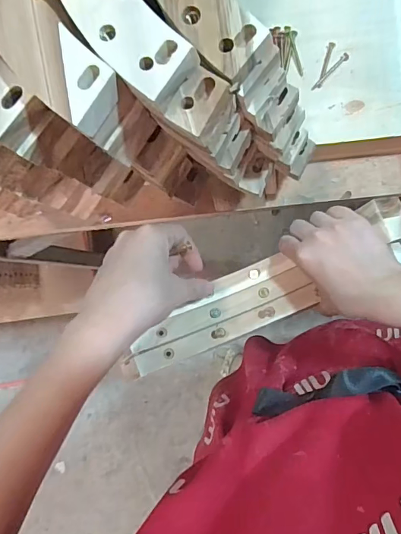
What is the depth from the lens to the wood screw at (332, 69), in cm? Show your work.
Edge pixels: (348, 54), (312, 90)
Physical size across the line of sight ~ 5.6 cm
Size in the image = sqrt((348 - 312)**2 + (90 - 54)**2) = 51 px
Focal length ~ 430 px
Distance = focal length * physical size / size in the image = 430 * 5.6 / 51 = 47.2 cm
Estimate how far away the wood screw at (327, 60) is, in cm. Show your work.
Edge pixels: (332, 42), (321, 78)
Physical size across the line of sight ~ 4.2 cm
Size in the image = sqrt((332 - 321)**2 + (78 - 42)**2) = 38 px
Distance = focal length * physical size / size in the image = 430 * 4.2 / 38 = 47.5 cm
